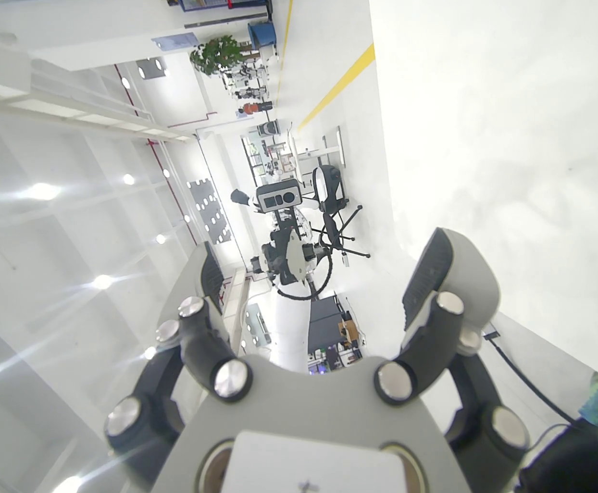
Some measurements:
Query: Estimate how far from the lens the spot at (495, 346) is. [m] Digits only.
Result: 1.10
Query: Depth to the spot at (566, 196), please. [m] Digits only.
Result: 0.17
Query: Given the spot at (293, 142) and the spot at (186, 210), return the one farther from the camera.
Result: spot at (186, 210)
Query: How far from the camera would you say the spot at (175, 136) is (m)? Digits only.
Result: 6.33
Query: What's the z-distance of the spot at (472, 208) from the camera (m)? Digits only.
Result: 0.27
